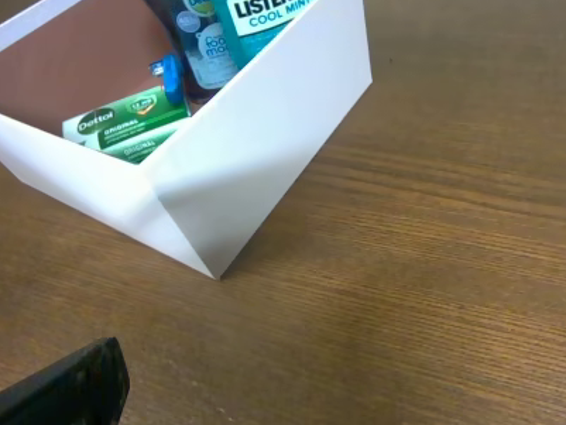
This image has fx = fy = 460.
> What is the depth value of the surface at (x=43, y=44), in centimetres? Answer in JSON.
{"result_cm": 33.6}
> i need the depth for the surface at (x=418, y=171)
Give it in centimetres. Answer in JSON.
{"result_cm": 27.7}
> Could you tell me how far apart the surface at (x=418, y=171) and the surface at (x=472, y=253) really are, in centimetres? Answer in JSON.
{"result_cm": 6.6}
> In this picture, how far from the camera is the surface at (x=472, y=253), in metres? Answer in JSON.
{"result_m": 0.235}
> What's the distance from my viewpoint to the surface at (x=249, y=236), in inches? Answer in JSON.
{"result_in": 10.8}
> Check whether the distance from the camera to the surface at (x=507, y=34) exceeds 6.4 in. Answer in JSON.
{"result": true}
